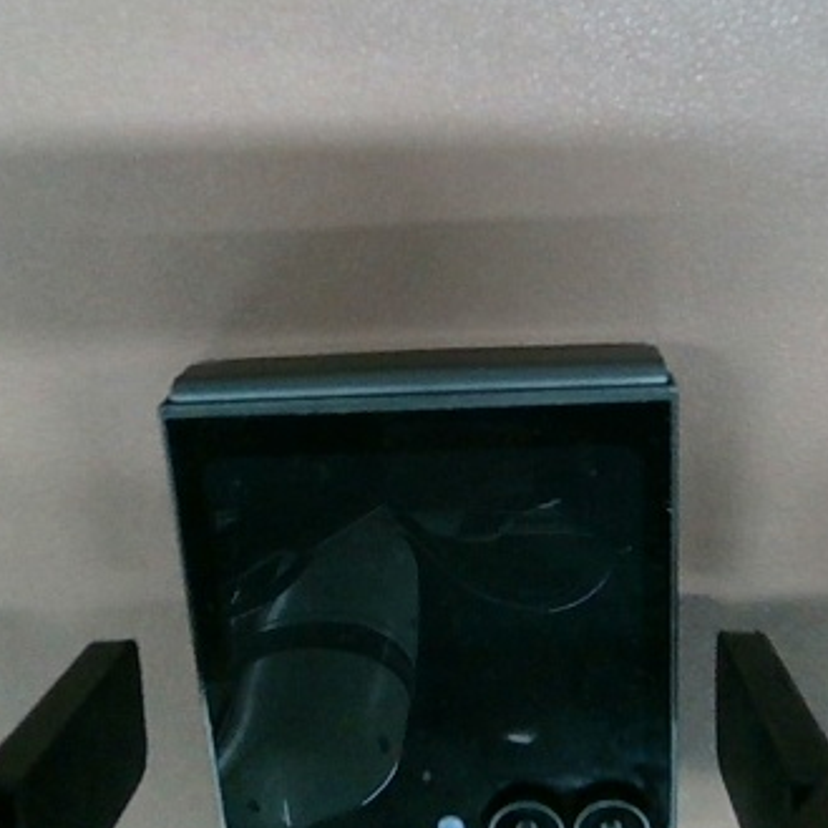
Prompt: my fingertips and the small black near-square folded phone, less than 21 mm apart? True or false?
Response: False.

